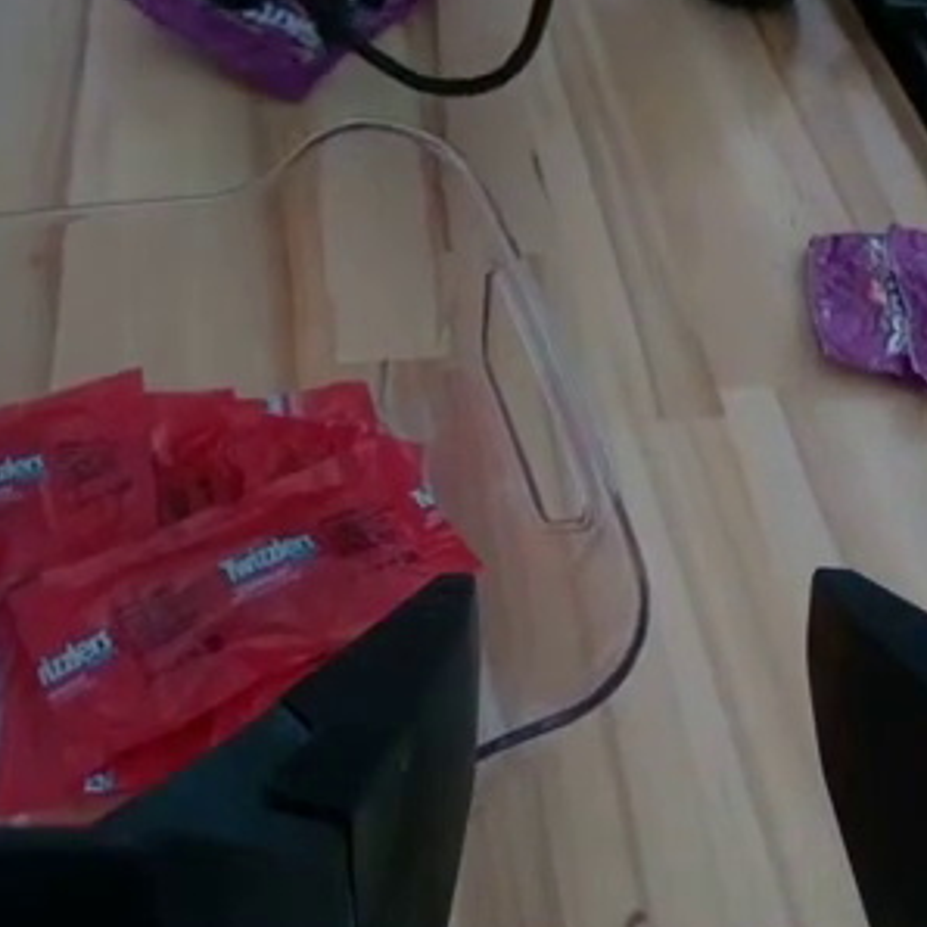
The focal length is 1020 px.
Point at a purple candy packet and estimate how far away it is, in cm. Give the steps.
Location: (850, 278)
Endpoints: (810, 308), (903, 302)
Size in pixels = sqrt((903 - 810)^2 + (308 - 302)^2) = 93 px
True size: about 3.8 cm
Depth = focal length * true size / size in pixels = 1020 * 3.8 / 93 = 41.7 cm
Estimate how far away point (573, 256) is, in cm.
40.1
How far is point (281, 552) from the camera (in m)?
0.271
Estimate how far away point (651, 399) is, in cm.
36.7
